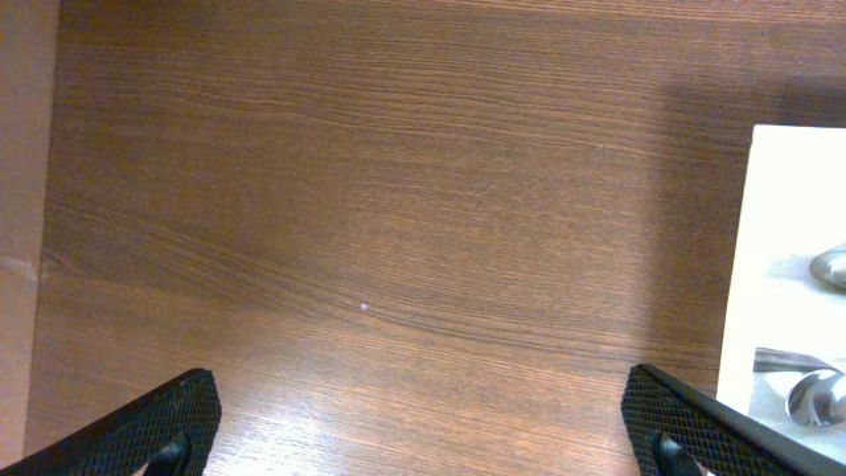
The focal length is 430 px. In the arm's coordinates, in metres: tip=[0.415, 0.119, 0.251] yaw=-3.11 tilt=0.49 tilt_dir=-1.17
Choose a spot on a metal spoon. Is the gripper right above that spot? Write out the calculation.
Metal spoon: pixel (814, 405)
Going straight down, the gripper lands at: (483, 280)
Error right in the picture ≈ 0.235 m
Error up in the picture ≈ -0.082 m
Picture right, in the arm's axes = (cos(yaw), sin(yaw)) = (cos(-3.11), sin(-3.11)) = (-1.000, -0.032)
Picture up, in the arm's axes = (-sin(yaw), cos(yaw)) = (0.032, -1.000)
Move = error right · picture right + error up · picture up = 0.235 · (-1.000, -0.032) + (-0.082) · (0.032, -1.000) = (-0.238, 0.074) m
Goal = tip + move = (0.415, 0.119) + (-0.238, 0.074) = (0.177, 0.193) m
Distance to move = √((-0.238)² + 0.074²) = 0.249 m
Lined up (within 0.02 m)? 0.249 ≥ 0.02, so no
